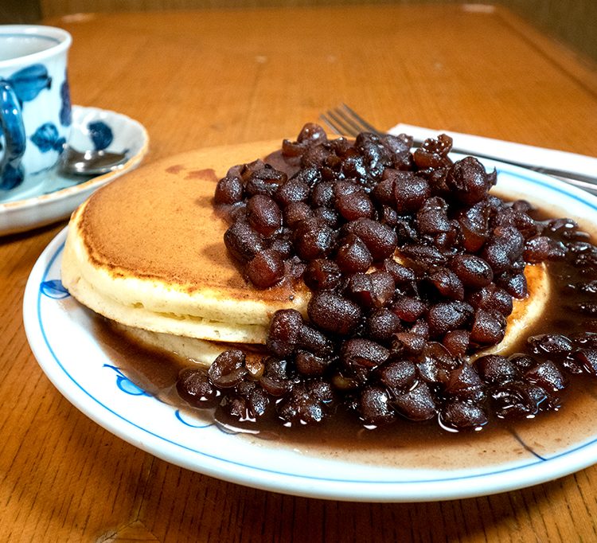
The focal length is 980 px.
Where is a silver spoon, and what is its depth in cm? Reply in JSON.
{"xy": [90, 162], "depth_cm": 42.7}
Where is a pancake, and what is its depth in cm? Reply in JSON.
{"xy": [189, 263], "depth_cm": 30.6}
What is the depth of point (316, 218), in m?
0.30
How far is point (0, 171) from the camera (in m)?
0.39
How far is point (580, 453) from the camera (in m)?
0.26
